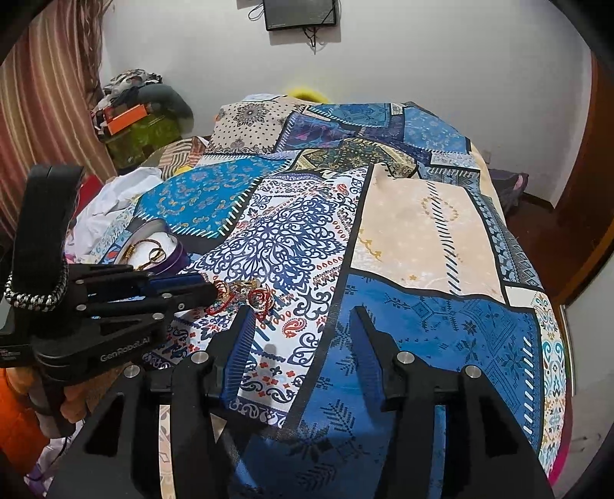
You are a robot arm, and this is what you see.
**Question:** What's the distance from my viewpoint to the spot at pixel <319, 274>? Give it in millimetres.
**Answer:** approx. 186 millimetres

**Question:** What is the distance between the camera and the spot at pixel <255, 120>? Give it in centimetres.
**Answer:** approx. 57.9 centimetres

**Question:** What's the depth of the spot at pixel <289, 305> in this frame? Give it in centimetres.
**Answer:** approx. 17.1 centimetres

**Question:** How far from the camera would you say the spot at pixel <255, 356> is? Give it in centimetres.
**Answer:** approx. 13.9 centimetres

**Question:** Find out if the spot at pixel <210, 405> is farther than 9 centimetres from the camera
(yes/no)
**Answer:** no

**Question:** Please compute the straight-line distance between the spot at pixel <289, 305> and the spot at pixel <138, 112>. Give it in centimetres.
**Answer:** approx. 166.1 centimetres

